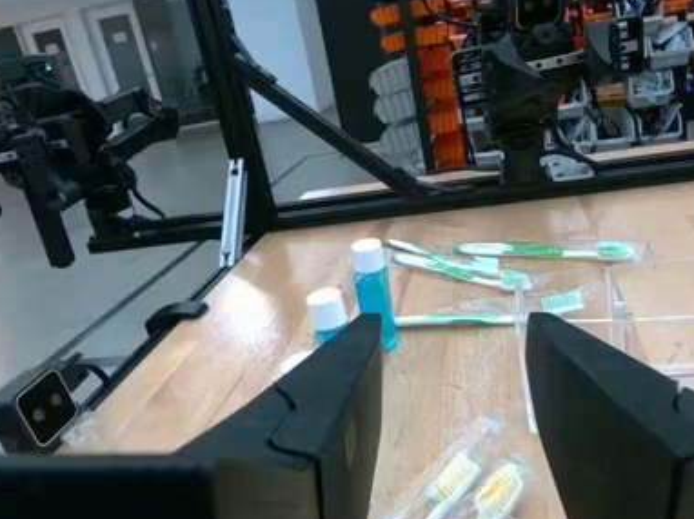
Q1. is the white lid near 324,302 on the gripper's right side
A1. No.

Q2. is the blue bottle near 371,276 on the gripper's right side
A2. No.

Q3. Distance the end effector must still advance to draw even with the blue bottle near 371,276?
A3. Moving straight along its axis, the tool tip reaches the level of the blue bottle near 371,276 after 30.6 cm.

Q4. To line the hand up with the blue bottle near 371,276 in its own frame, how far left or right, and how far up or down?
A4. The in-plane displacement from the gripper axis to the blue bottle near 371,276 amounts to 3.1 cm left and 12.9 cm down.

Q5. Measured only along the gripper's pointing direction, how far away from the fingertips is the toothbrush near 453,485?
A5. The gripper's remaining advance to be level with the toothbrush near 453,485 is 15.2 cm.

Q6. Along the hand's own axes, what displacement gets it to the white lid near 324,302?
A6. Using the gripper's own axes, the move from the fingertips to the white lid near 324,302 is 5.7 cm left, 11.1 cm down and 22.9 cm forward.

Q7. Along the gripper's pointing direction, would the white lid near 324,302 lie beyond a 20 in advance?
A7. No.

